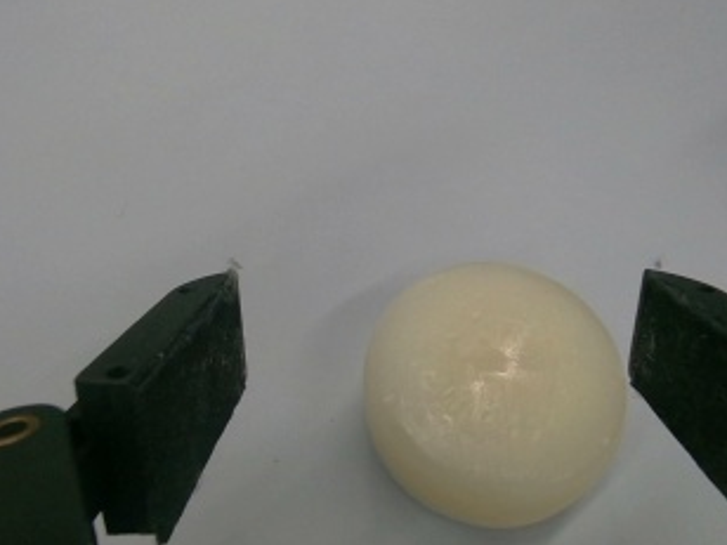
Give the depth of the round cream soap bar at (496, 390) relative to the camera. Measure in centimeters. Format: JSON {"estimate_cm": 12.0}
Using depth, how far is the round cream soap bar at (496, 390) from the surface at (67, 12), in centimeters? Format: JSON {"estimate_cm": 28.8}
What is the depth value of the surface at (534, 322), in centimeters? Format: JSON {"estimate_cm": 12.9}
